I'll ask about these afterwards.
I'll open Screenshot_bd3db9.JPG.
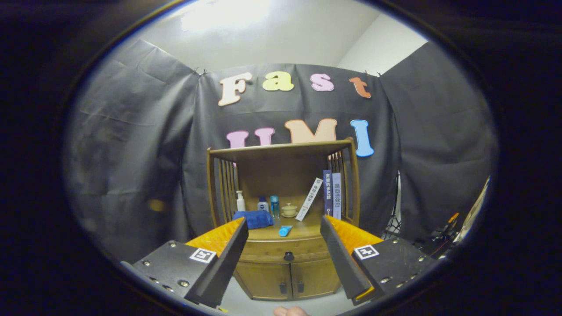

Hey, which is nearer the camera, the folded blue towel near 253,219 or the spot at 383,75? folded blue towel near 253,219
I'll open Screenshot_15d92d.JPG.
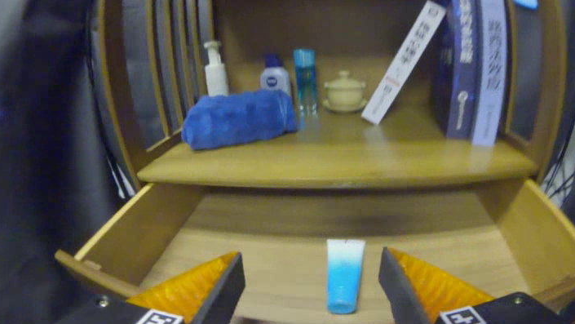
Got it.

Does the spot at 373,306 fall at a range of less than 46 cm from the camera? Yes
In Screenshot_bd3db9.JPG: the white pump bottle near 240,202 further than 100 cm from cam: No
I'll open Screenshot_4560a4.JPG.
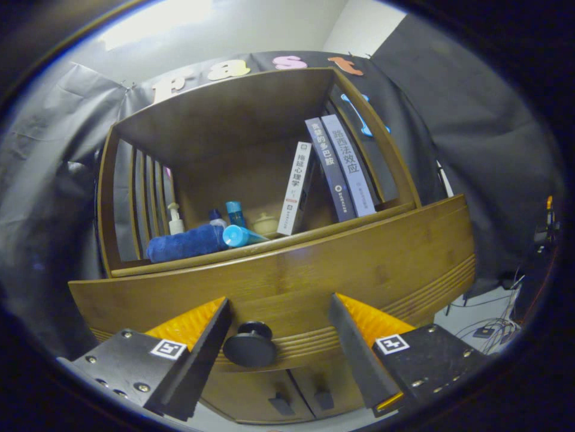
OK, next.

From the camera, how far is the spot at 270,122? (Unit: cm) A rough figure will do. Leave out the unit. 52
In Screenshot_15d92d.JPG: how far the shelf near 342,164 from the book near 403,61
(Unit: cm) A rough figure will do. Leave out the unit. 22
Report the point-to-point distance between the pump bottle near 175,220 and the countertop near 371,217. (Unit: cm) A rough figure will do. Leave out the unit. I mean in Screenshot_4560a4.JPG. 50
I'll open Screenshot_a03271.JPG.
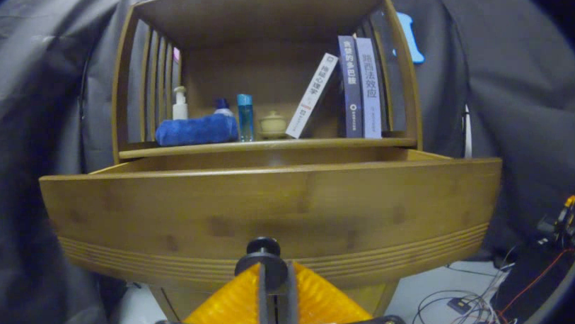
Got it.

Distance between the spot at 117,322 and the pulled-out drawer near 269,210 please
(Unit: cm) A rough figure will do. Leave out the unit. 93
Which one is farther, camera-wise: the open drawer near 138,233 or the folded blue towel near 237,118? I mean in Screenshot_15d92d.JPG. folded blue towel
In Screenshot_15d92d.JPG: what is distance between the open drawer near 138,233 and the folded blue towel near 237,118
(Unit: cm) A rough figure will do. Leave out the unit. 22
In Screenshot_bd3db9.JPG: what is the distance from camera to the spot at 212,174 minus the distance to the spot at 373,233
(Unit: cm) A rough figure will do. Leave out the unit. -41
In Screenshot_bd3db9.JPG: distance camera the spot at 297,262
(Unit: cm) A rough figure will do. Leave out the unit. 42
